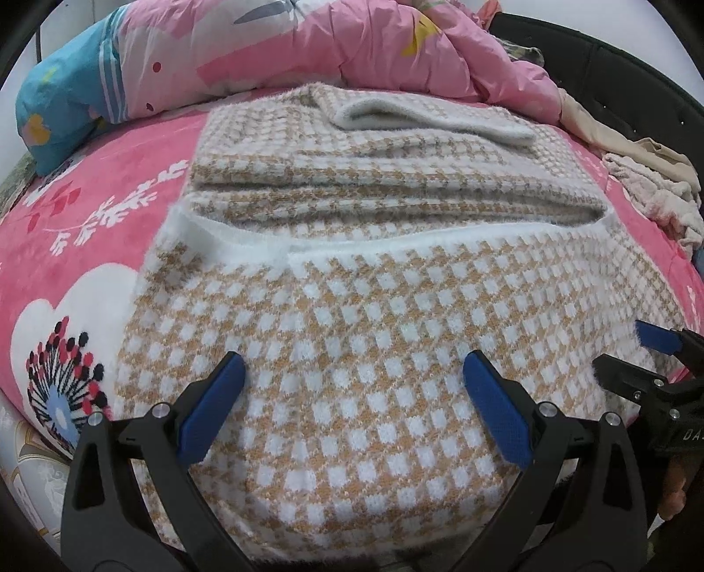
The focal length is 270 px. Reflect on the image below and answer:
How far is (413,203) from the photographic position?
0.526 ft

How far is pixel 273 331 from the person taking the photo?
11.3cm

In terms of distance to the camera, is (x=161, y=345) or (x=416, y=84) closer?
(x=161, y=345)

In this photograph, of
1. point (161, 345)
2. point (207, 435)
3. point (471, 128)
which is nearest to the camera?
point (207, 435)

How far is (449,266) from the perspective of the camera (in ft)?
0.417

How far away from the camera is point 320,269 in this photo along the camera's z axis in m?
0.126

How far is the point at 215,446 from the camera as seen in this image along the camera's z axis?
8.4 centimetres

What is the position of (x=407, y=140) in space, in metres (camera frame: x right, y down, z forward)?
(0.040, -0.106, 0.183)

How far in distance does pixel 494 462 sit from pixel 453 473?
0.019 meters

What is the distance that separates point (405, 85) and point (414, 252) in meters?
0.451

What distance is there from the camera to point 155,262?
107mm

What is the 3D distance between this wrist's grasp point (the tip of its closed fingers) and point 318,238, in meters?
0.066

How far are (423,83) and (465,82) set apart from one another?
0.091m

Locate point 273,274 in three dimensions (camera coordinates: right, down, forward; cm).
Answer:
(-3.8, -0.3, 12.6)

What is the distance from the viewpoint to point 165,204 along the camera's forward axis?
180 mm

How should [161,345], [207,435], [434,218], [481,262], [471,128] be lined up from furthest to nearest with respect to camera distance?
1. [471,128]
2. [434,218]
3. [481,262]
4. [161,345]
5. [207,435]

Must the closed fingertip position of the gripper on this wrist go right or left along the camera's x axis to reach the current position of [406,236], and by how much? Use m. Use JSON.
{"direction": "right", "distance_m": 0.027}

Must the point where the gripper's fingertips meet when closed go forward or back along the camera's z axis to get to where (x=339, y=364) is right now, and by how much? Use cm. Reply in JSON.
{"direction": "back", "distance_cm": 2.4}

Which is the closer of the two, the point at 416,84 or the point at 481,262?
the point at 481,262

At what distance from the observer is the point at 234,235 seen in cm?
14.1

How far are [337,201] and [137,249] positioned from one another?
5.89 inches

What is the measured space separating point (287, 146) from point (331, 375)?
0.153 m

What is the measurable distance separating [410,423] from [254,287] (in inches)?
3.65

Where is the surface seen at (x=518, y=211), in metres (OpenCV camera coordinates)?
(0.119, -0.050, 0.166)

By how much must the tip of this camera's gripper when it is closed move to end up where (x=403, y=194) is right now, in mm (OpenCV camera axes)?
(31, -88, 31)

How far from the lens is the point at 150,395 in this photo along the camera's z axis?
89 millimetres

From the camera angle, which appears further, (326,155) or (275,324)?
(326,155)
